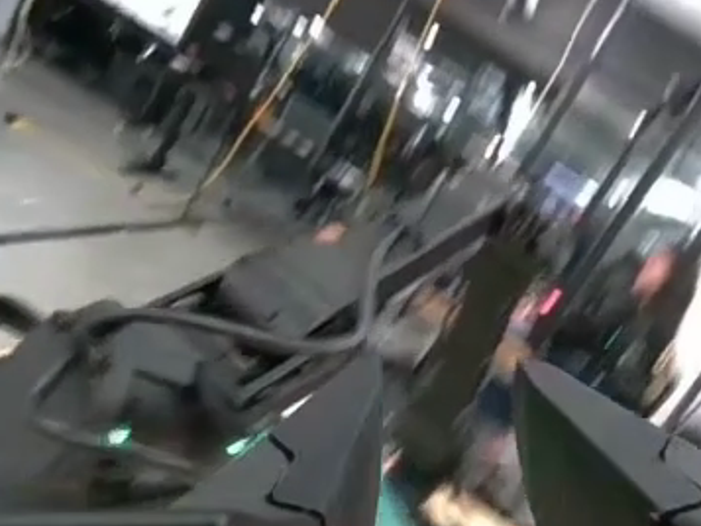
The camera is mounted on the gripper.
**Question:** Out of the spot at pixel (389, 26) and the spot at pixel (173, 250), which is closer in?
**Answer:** the spot at pixel (173, 250)

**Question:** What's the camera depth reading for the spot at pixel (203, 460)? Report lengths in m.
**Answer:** around 0.27 m

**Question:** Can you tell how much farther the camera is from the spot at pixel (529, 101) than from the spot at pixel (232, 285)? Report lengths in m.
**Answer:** around 4.22 m

